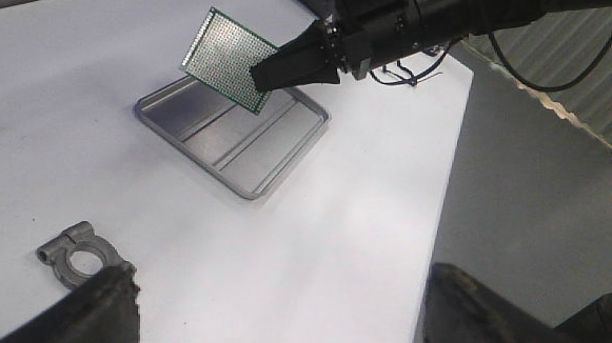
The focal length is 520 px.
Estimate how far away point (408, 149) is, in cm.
71.7
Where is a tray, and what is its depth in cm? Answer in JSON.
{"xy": [248, 149], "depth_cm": 52.4}
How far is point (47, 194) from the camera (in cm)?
37.1
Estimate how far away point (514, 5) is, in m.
0.409
